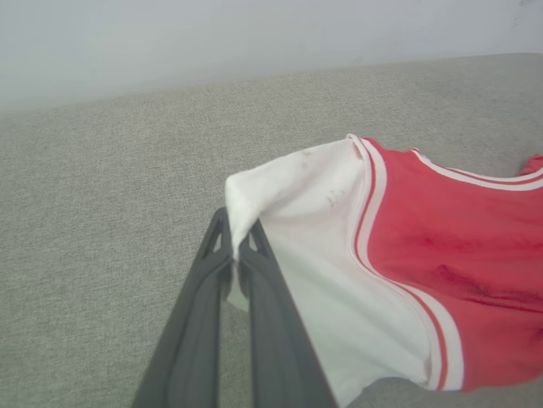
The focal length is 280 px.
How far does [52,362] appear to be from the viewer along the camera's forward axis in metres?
0.142

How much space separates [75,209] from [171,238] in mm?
82

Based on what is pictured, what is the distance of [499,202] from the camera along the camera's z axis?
225 millimetres

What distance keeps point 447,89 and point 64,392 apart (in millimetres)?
445

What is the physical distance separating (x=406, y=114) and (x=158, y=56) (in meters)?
0.387

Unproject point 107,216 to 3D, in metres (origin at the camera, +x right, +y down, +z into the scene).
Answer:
(-0.123, 0.009, 0.197)

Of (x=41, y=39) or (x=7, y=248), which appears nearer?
(x=7, y=248)

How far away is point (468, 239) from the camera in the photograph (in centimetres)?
19.8

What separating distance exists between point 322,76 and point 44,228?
1.096 ft

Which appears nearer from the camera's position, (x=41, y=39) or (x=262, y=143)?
(x=262, y=143)

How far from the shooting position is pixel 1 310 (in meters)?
0.153

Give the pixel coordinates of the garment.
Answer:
(479, 254)

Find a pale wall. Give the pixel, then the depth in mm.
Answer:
(168, 40), 419 mm

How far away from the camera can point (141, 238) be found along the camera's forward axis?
0.619 ft

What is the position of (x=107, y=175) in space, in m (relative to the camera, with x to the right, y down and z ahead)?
(-0.138, -0.024, 0.219)

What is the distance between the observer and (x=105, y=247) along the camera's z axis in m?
0.182

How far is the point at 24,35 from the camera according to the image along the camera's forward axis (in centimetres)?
34.8

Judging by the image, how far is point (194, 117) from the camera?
10.76 inches

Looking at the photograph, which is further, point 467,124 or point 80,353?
point 467,124
